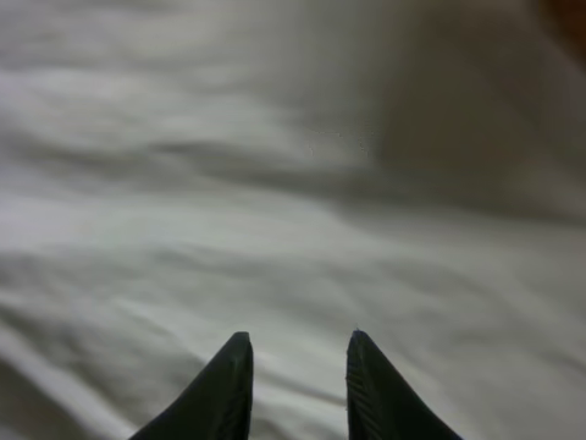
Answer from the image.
Is it more than 100 mm from the camera to the spot at pixel column 359, row 65?
=> yes
For this image, is the cloth at column 280, row 183 less than 400 mm away from the camera?
=> yes
What's the length of the vector from the cloth at column 280, row 183 to the spot at pixel column 346, row 292? Report lengths in mm.
=> Roughly 53 mm in a straight line.
From this vantage point, how far off is the spot at pixel column 294, row 53? Report lengths in mm.
=> It's 155 mm away.
how far away is the spot at pixel column 571, row 381 from the spot at pixel column 33, row 120
Report lengths in mm.
=> Roughly 257 mm in a straight line.
